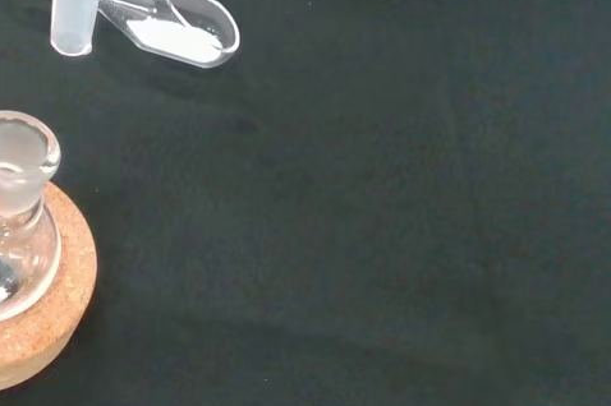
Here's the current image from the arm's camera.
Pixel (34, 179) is 3 inches above the table.
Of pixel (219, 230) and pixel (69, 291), pixel (69, 291) is higher.
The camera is 11 inches above the table.
